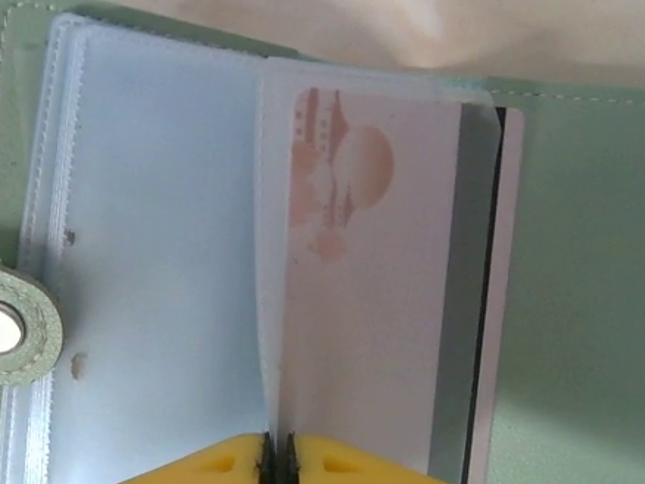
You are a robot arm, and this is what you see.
**Question:** Range to the plastic sleeves seen at (x=161, y=253)?
**Answer:** 4.3 inches

**Question:** Range to the slick printed credit card seen at (x=352, y=327)?
**Answer:** 4.1 inches

**Question:** Range to pixel (x=379, y=242)?
**Answer:** 4.1 inches

**Question:** Range to pixel (x=498, y=278)?
**Answer:** 4.7 inches

**Question:** Range to pixel (x=398, y=258)?
**Answer:** 4.2 inches

**Question:** Range to the card holder seen at (x=632, y=327)?
**Answer:** 4.7 inches

**Question:** What's the camera's distance to pixel (x=128, y=331)?
**Answer:** 4.3 inches

